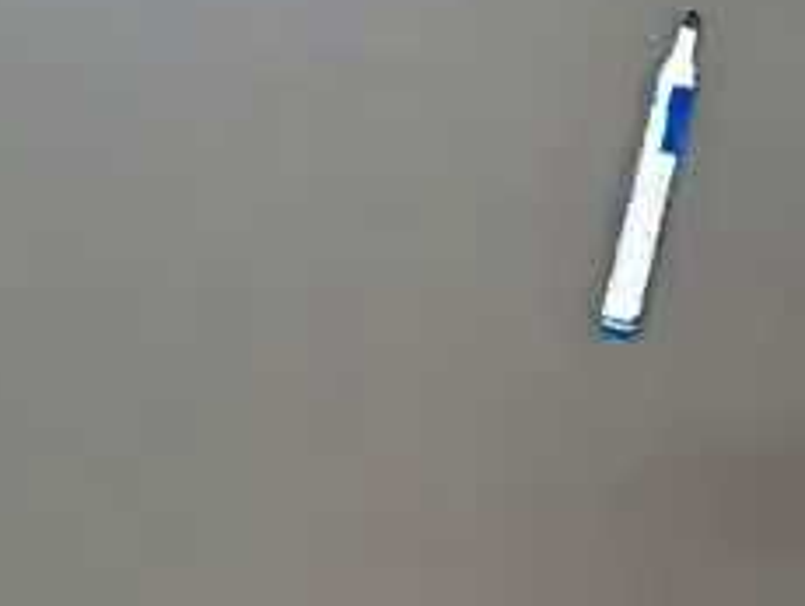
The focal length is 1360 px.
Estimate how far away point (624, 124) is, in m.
0.566
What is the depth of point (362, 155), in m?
0.575
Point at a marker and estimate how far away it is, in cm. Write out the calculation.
Pixel: (677, 78)
Edge pixels: (616, 338), (694, 11)
Size in pixels = √((694 − 616)² + (338 − 11)²) = 336 px
Actual size ≈ 13.8 cm
Depth = focal length × actual size / size in pixels = 1360 × 13.8 / 336 = 55.9 cm
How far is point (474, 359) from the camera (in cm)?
58.5
